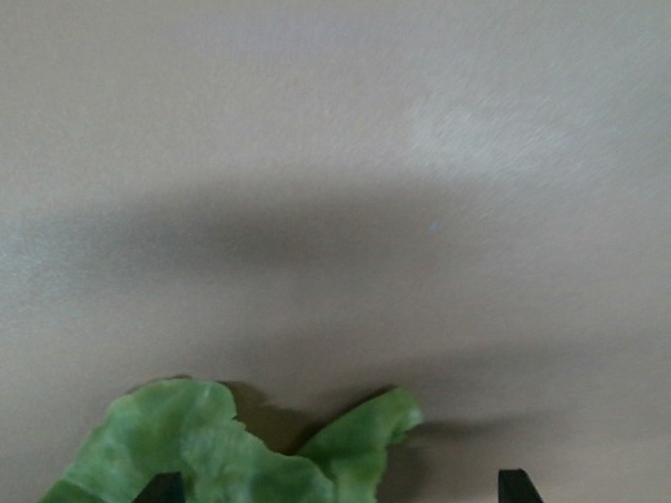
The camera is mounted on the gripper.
true distance pixel 502,357 to pixel 153,381 - 12 cm
pixel 502,357 camera depth - 18 cm
range to pixel 153,381 - 19 cm
viewer distance to pixel 540,156 - 17 cm
lens-to-pixel 460,33 distance - 17 cm
straight-line distance pixel 619,310 to pixel 540,156 - 6 cm
